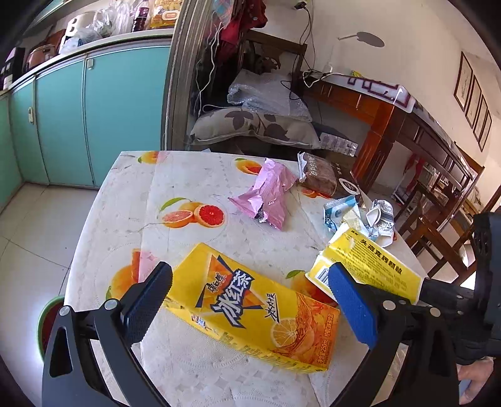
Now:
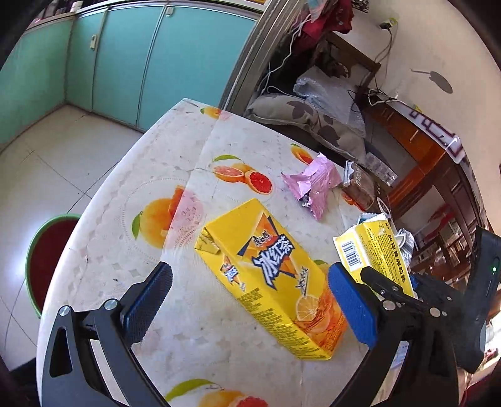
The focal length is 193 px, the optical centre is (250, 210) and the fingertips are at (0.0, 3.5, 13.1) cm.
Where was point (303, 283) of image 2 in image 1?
[273, 310]
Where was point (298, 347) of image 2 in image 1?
[291, 367]
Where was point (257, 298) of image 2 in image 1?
[230, 339]
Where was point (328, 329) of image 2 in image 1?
[315, 344]
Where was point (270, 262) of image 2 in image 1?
[230, 303]
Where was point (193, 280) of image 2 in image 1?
[172, 336]
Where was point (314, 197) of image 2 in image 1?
[269, 209]
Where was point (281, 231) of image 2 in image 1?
[235, 266]
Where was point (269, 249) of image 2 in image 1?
[226, 291]
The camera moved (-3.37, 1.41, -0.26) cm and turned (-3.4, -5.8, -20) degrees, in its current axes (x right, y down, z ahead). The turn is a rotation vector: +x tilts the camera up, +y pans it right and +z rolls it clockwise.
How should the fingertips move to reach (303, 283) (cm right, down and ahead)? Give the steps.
Match in image 1: (273, 310)
Lens distortion: too large to triangulate
Depth ≈ 12.8 cm
Right of the camera ≈ 3.8 cm
Down from the camera ≈ 5.2 cm
From the fingertips = (right, down, depth) - fingertips = (3.8, 5.2, 12.8) - (0.0, 3.5, 13.1) = (3.8, 1.7, -0.3) cm
Would the fingertips close on that exact spot? maybe
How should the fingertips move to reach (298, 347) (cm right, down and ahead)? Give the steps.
Match in image 1: (291, 367)
Lens distortion: too large to triangulate
Depth ≈ 11.1 cm
Right of the camera ≈ 3.4 cm
Down from the camera ≈ 9.8 cm
From the fingertips = (right, down, depth) - fingertips = (3.4, 9.8, 11.1) - (0.0, 3.5, 13.1) = (3.4, 6.3, -2.0) cm
Would the fingertips close on that exact spot? no
